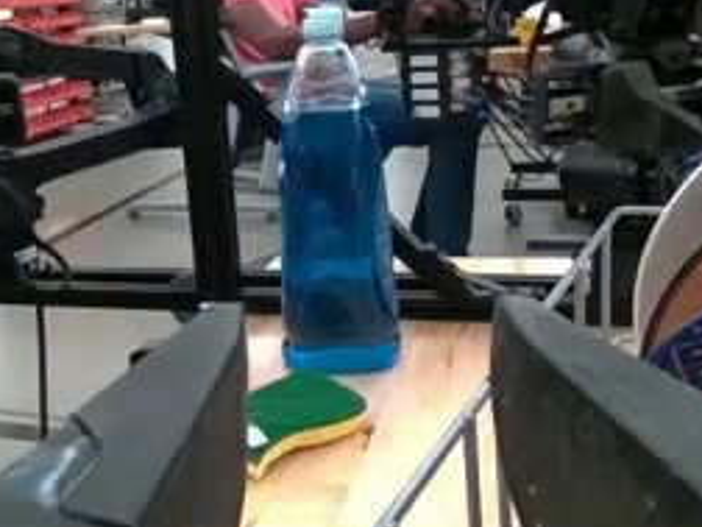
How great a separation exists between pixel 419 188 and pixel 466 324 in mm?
2108

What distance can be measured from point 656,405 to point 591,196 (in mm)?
695

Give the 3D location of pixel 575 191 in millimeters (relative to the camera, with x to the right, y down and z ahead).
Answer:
(182, -61, 759)

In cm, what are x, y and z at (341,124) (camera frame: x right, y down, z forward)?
(-0.8, -10.5, 68.2)

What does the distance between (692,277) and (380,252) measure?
0.421 meters

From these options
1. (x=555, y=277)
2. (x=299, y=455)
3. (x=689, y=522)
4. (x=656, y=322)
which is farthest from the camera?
(x=555, y=277)

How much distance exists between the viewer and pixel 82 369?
8.476 feet

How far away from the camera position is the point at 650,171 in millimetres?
721

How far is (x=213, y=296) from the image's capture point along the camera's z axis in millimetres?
866

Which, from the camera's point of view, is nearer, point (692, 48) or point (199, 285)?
point (692, 48)

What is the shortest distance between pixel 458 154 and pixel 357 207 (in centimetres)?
208.6

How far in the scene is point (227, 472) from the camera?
9.3 cm

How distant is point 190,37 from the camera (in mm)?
799

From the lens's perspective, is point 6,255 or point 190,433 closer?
point 190,433

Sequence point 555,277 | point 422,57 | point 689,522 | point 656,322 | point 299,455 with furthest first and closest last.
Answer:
point 422,57, point 555,277, point 299,455, point 656,322, point 689,522

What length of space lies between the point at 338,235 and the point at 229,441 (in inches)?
24.21

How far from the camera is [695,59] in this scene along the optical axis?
0.620 metres

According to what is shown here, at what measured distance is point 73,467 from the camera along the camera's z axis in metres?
0.069

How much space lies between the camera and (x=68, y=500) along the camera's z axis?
6.4 cm

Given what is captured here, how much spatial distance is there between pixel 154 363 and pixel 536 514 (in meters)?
0.042

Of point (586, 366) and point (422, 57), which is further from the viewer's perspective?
point (422, 57)

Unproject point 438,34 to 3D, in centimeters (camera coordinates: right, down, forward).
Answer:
(23.1, -60.9, 241.1)

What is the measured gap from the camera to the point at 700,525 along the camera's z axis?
67 millimetres
